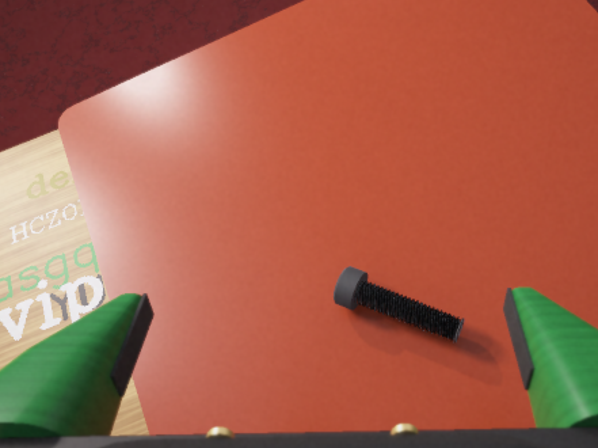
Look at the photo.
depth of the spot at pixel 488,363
24 cm
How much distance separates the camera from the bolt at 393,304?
25 cm
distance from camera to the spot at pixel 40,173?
34 cm
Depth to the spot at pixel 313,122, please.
32 cm
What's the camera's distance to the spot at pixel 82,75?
164 cm
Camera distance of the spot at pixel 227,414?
26 cm
